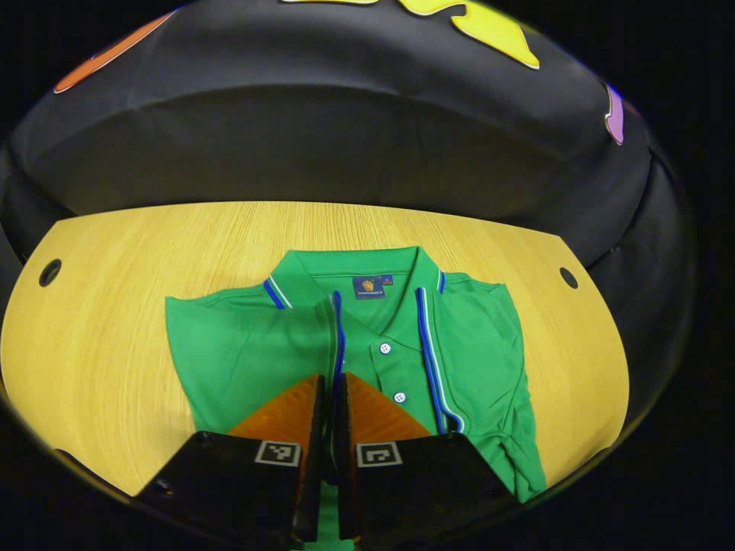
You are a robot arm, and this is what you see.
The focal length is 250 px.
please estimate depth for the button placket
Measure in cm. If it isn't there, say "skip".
Approx. 17.1 centimeters.

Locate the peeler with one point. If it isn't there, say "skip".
skip

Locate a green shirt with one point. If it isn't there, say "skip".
(x=235, y=360)

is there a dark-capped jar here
No.

